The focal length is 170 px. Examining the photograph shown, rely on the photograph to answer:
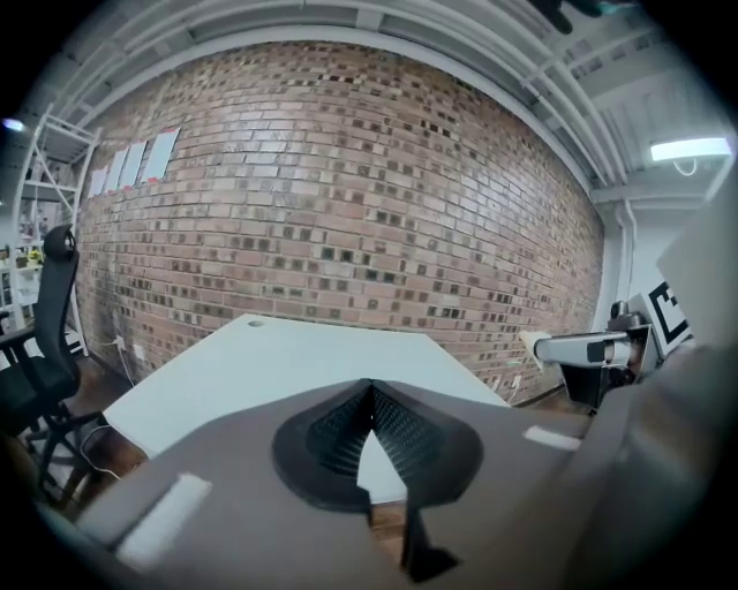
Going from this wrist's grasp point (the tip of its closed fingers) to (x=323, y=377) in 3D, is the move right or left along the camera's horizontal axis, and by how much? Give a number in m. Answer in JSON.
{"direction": "left", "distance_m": 0.108}

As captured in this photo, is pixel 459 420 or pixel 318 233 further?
pixel 318 233

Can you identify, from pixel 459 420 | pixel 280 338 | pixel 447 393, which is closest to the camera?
pixel 459 420

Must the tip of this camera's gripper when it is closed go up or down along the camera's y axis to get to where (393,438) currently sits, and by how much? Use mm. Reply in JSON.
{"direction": "down", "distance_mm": 26}

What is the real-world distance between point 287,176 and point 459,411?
2.704ft

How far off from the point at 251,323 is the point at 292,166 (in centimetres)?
63.9

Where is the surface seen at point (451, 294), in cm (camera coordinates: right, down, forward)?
(40.6, 0.5, 78.9)

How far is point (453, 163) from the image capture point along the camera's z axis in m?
0.683

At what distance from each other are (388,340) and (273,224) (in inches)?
25.17

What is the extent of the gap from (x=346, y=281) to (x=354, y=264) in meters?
0.077

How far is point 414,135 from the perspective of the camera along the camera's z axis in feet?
2.072

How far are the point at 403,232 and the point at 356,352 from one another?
1.679 feet

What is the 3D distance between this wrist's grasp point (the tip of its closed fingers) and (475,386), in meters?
0.452

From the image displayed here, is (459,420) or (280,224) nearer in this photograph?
(459,420)

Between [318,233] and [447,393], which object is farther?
[318,233]

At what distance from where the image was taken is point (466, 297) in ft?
2.650

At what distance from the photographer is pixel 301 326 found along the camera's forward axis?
24.73 inches

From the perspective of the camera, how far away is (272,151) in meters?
0.551

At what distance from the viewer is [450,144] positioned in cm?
66.4

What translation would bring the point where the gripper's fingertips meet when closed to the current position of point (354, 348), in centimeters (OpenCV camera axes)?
(-4.9, 12.2, 42.2)

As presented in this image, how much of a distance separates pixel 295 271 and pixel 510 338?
1302 mm

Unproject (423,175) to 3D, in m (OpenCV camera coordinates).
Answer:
(0.254, -0.532, 0.673)

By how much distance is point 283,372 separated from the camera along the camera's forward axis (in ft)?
1.140

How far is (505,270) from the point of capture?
83.0 cm

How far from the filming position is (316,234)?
0.647 metres

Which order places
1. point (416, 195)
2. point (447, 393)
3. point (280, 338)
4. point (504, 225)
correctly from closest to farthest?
point (447, 393) → point (280, 338) → point (416, 195) → point (504, 225)

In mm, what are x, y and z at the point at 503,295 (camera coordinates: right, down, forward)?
(787, 12, 855)
